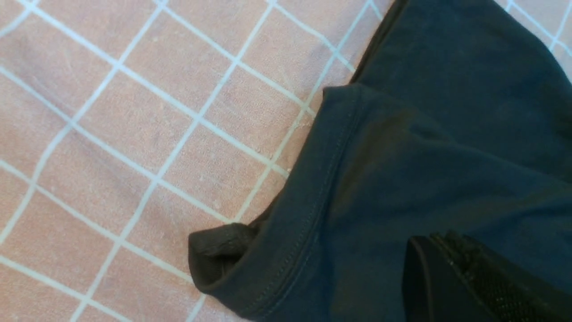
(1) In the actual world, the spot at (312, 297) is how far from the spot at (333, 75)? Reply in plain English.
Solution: Approximately 13.4 centimeters.
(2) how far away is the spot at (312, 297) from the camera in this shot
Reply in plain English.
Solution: Roughly 23.0 centimeters.
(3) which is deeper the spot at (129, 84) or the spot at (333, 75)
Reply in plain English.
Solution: The spot at (333, 75) lies farther out.
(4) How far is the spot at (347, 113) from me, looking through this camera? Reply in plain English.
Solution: Looks like 24.5 centimeters.
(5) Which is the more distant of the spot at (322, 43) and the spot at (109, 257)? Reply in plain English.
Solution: Looks like the spot at (322, 43).
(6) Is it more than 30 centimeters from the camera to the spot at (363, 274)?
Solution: no
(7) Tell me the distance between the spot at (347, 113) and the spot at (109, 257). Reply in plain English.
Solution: About 15.5 centimeters apart.
